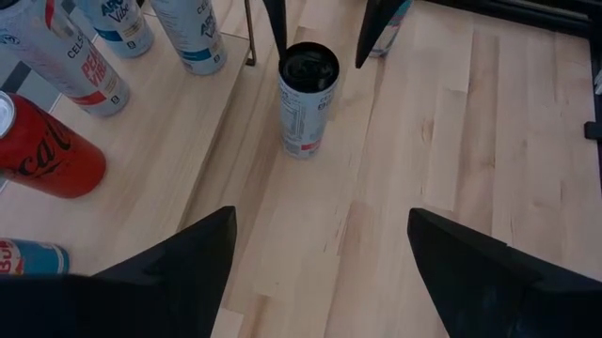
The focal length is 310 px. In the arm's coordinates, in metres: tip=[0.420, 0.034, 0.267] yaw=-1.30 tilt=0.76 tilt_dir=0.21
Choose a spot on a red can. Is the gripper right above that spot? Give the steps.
Red can: at (51, 161)
Going straight down, the gripper lands at: (301, 281)
Gap right in the picture: about -0.223 m
Gap up in the picture: about 0.089 m
Picture right, in the arm's axes = (cos(yaw), sin(yaw)) = (cos(-1.30), sin(-1.30)) = (0.267, -0.964)
Picture up, in the arm's axes = (-sin(yaw), cos(yaw)) = (0.964, 0.267)
Move = gap right * picture right + gap up * picture up = -0.223 * (0.267, -0.964) + 0.089 * (0.964, 0.267) = (0.026, 0.239) m
Goal = tip + move = (0.420, 0.034) + (0.026, 0.239) = (0.446, 0.273) m
Length of the move = sqrt(0.026^2 + 0.239^2) = 0.240 m
Lined up (within 0.02 m)? 0.240 >= 0.02, so no
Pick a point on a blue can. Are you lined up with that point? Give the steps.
Blue can: at (28, 257)
Going straight down, the gripper lands at: (301, 281)
Gap right in the picture: about -0.240 m
Gap up in the picture: about 0.012 m
Picture right, in the arm's axes = (cos(yaw), sin(yaw)) = (cos(-1.30), sin(-1.30)) = (0.267, -0.964)
Picture up, in the arm's axes = (-sin(yaw), cos(yaw)) = (0.964, 0.267)
Move = gap right * picture right + gap up * picture up = -0.240 * (0.267, -0.964) + 0.012 * (0.964, 0.267) = (-0.053, 0.235) m
Goal = tip + move = (0.420, 0.034) + (-0.053, 0.235) = (0.367, 0.269) m
Length of the move = sqrt((-0.053)^2 + 0.235^2) = 0.241 m
Lined up (within 0.02 m)? 0.241 >= 0.02, so no
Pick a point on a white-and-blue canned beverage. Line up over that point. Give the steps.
White-and-blue canned beverage: at (186, 15)
Going straight down, the gripper lands at: (301, 281)
Gap right in the picture: about -0.119 m
Gap up in the picture: about 0.236 m
Picture right, in the arm's axes = (cos(yaw), sin(yaw)) = (cos(-1.30), sin(-1.30)) = (0.267, -0.964)
Picture up, in the arm's axes = (-sin(yaw), cos(yaw)) = (0.964, 0.267)
Move = gap right * picture right + gap up * picture up = -0.119 * (0.267, -0.964) + 0.236 * (0.964, 0.267) = (0.196, 0.178) m
Goal = tip + move = (0.420, 0.034) + (0.196, 0.178) = (0.616, 0.212) m
Length of the move = sqrt(0.196^2 + 0.178^2) = 0.265 m
Already lined up (within 0.02 m)? 0.265 >= 0.02, so no
